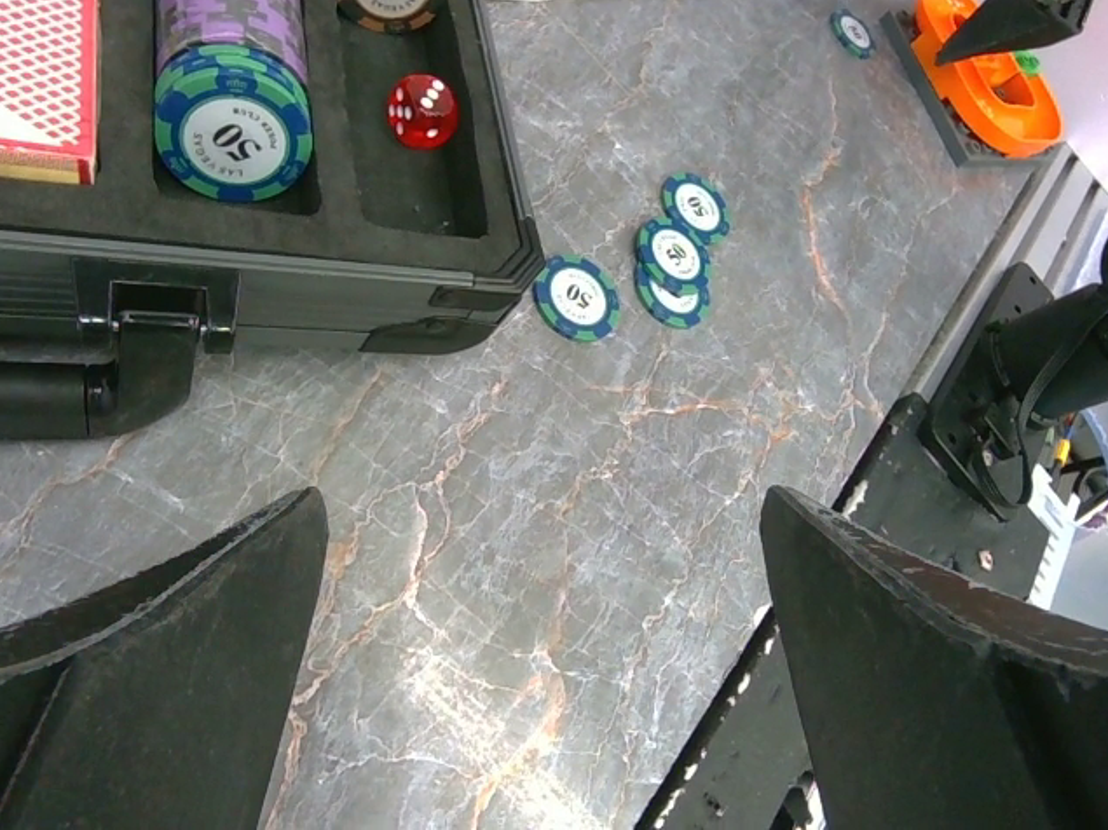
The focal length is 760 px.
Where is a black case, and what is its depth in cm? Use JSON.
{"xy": [30, 297], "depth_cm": 18.0}
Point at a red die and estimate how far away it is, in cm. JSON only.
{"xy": [419, 102], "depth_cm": 24.5}
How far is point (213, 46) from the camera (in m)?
0.190
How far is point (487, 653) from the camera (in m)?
0.250
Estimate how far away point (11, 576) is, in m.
0.197
